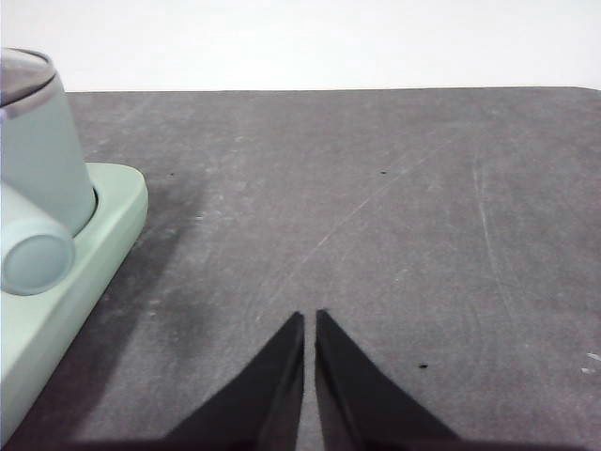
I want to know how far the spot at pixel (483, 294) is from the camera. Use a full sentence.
The depth at the spot at pixel (483, 294) is 297 mm.
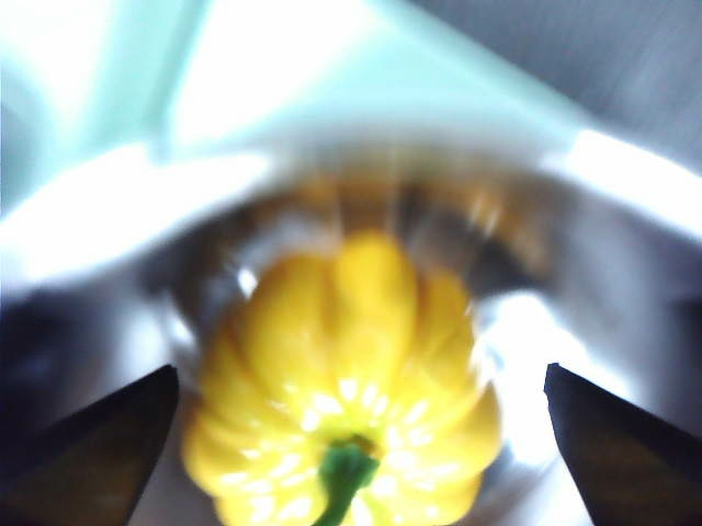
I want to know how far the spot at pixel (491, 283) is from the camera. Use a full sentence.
The depth at the spot at pixel (491, 283) is 210 mm.
